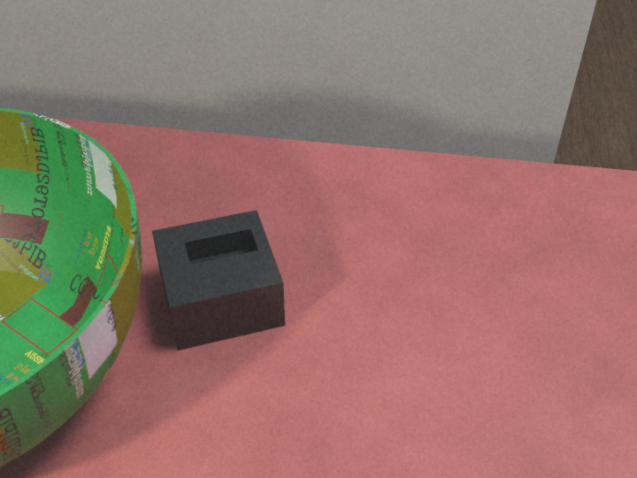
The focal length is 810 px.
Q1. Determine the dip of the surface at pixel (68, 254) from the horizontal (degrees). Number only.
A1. 50

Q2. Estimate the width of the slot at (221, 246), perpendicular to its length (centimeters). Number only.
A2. 2

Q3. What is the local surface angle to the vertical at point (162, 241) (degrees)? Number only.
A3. 90

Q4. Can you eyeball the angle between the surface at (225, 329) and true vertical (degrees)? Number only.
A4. 0

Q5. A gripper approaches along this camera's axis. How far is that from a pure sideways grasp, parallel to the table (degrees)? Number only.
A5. 45

